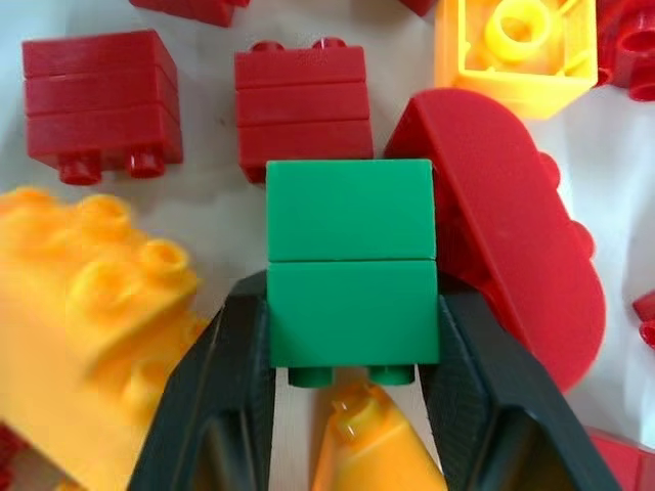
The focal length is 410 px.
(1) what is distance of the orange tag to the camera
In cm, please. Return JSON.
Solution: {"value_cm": null}
(2) Give a pixel on a yellow-orange brick, and its distance along the optical axis in cm. Return JSON.
Solution: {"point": [97, 298], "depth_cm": 7.5}
(3) Estimate how far from the lens the spot at column 356, row 217 is. In cm, please. Return JSON.
Solution: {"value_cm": 7.7}
(4) If I'm looking through this camera, how far away is the rounded red brick in cm? Return JSON.
Solution: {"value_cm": 8.3}
(5) Estimate how far from the lens the spot at column 442, row 117 is. In cm, please. Return JSON.
Solution: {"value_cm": 8.5}
